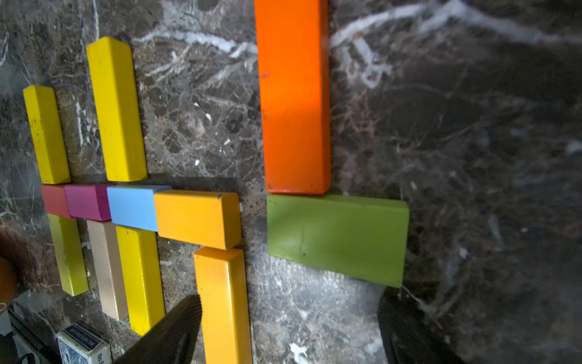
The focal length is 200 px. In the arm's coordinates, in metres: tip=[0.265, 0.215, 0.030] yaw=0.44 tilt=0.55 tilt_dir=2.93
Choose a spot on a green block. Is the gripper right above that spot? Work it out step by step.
Green block: pixel (337, 239)
Going straight down, the gripper lands at: (305, 279)
Offset right in the image: about 0.020 m
Offset up in the image: about 0.030 m
Image right, in the arm's axes = (cos(yaw), sin(yaw)) = (cos(0.44), sin(0.44)) = (0.905, 0.426)
Image up, in the arm's axes = (-sin(yaw), cos(yaw)) = (-0.426, 0.905)
Move = offset right * image right + offset up * image up = 0.020 * (0.905, 0.426) + 0.030 * (-0.426, 0.905) = (0.005, 0.036) m
Goal = tip + move = (0.265, 0.215) + (0.005, 0.036) = (0.270, 0.251) m
Length of the move = sqrt(0.005^2 + 0.036^2) = 0.036 m
Lined up (within 0.02 m)? 0.036 >= 0.02, so no
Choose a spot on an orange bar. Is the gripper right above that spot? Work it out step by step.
Orange bar: pixel (294, 94)
Going straight down, the gripper lands at: (305, 279)
Offset right in the image: about 0.001 m
Offset up in the image: about 0.088 m
Image right, in the arm's axes = (cos(yaw), sin(yaw)) = (cos(0.44), sin(0.44)) = (0.905, 0.426)
Image up, in the arm's axes = (-sin(yaw), cos(yaw)) = (-0.426, 0.905)
Move = offset right * image right + offset up * image up = 0.001 * (0.905, 0.426) + 0.088 * (-0.426, 0.905) = (-0.037, 0.080) m
Goal = tip + move = (0.265, 0.215) + (-0.037, 0.080) = (0.228, 0.295) m
Length of the move = sqrt((-0.037)^2 + 0.080^2) = 0.088 m
Lined up (within 0.02 m)? 0.088 >= 0.02, so no
